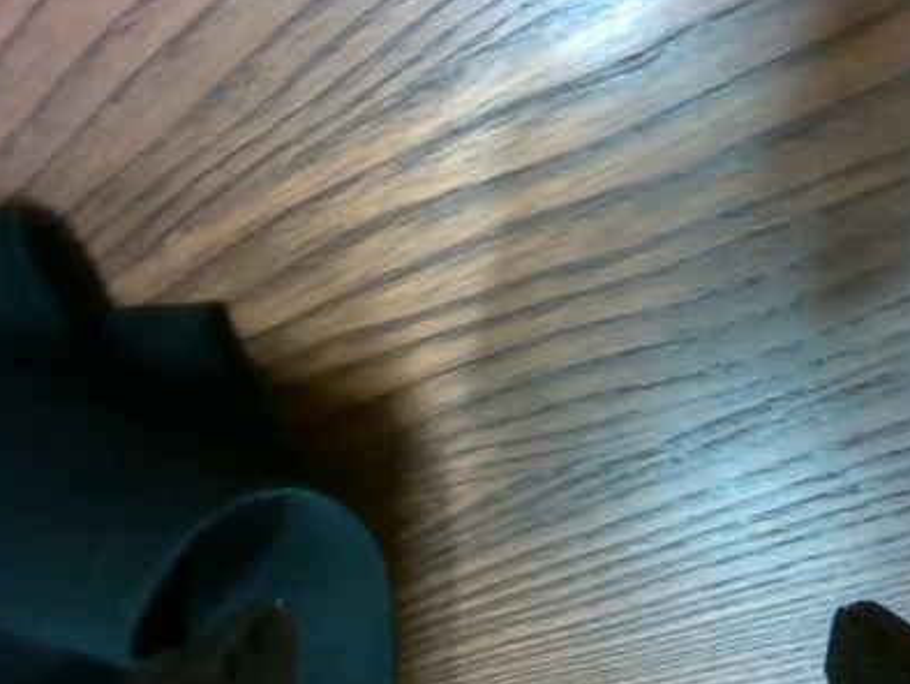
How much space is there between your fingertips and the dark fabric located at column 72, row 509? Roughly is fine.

0.09m

